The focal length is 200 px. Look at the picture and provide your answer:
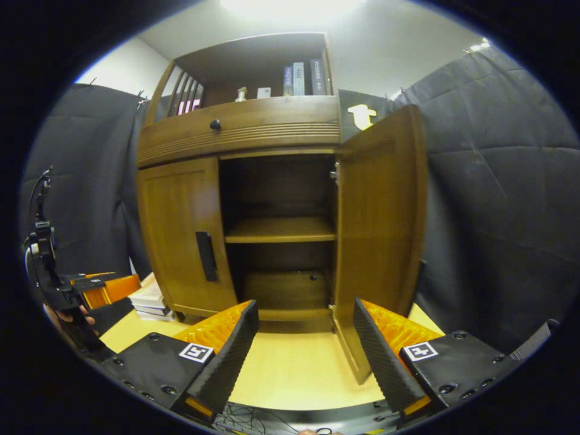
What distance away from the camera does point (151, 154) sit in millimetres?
402

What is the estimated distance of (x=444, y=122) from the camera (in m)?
0.617

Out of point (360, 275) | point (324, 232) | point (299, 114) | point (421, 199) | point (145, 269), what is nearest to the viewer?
point (421, 199)

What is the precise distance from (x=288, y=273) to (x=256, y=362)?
477 millimetres

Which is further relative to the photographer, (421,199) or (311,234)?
(311,234)

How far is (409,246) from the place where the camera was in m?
0.149

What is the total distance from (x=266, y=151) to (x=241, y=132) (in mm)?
78

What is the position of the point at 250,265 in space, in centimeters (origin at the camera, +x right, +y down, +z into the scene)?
(-18.5, 24.9, 85.2)

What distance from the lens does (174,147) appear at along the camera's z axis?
0.397m

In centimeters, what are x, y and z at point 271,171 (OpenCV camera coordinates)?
(-7.7, -21.3, 76.4)

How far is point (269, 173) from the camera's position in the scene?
76.7 cm

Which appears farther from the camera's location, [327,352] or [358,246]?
[327,352]

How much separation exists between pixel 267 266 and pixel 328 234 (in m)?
0.485

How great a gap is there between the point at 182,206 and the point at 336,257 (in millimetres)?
398

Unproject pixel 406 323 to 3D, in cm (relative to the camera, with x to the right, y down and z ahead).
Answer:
(7.2, 7.5, 8.7)

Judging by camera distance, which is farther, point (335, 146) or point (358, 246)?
point (335, 146)

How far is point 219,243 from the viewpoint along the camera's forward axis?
0.439 m

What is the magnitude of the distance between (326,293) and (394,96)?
148.9cm

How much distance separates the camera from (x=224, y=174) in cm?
45.3

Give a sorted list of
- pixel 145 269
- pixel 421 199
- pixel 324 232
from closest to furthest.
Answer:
pixel 421 199 → pixel 324 232 → pixel 145 269

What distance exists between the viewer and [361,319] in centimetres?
11.2

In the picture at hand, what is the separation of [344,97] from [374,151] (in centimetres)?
126.7

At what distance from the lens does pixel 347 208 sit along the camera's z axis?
35.0cm
